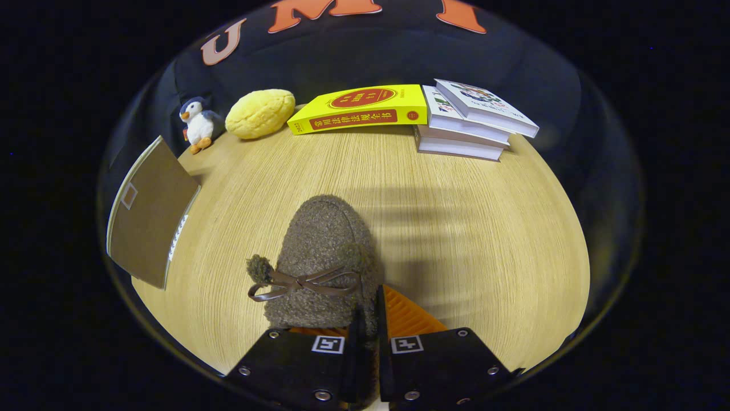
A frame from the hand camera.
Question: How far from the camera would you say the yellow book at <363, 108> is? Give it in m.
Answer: Around 0.257 m.

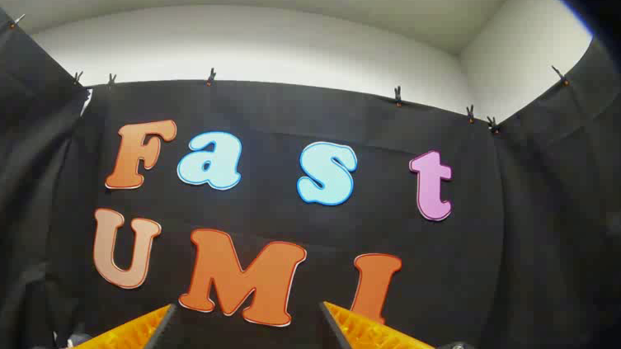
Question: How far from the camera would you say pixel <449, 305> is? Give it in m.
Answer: Around 0.764 m.

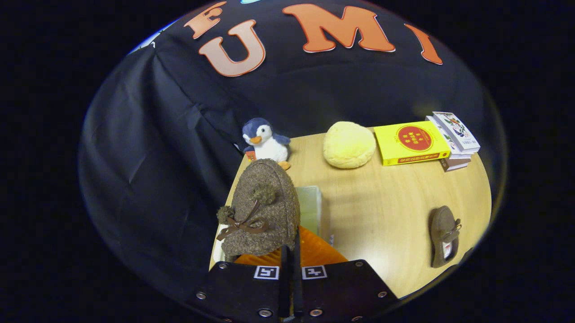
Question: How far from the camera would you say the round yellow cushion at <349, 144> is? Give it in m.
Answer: Around 0.379 m.

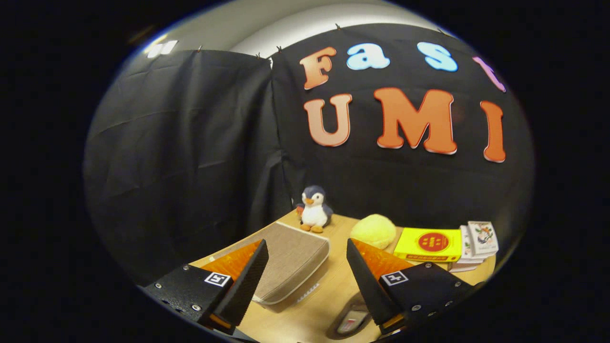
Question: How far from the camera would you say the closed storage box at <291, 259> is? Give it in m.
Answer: Around 0.297 m.

